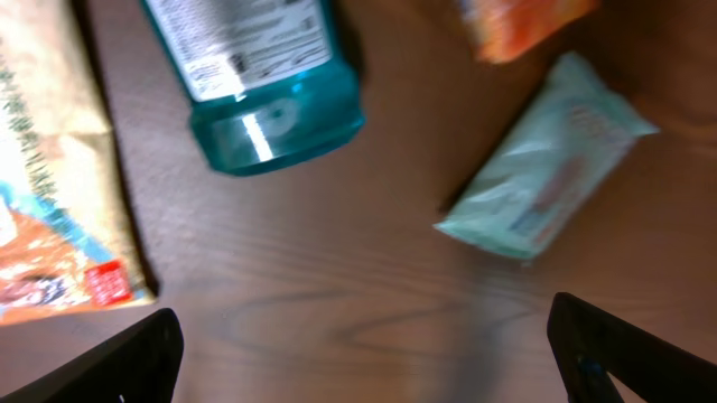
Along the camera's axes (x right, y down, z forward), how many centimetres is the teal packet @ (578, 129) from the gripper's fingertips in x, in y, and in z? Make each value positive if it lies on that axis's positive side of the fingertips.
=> 13.0, -7.6, 11.4
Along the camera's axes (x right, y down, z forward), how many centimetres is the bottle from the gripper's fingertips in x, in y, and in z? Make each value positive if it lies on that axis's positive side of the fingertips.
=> -3.3, -8.2, 4.7
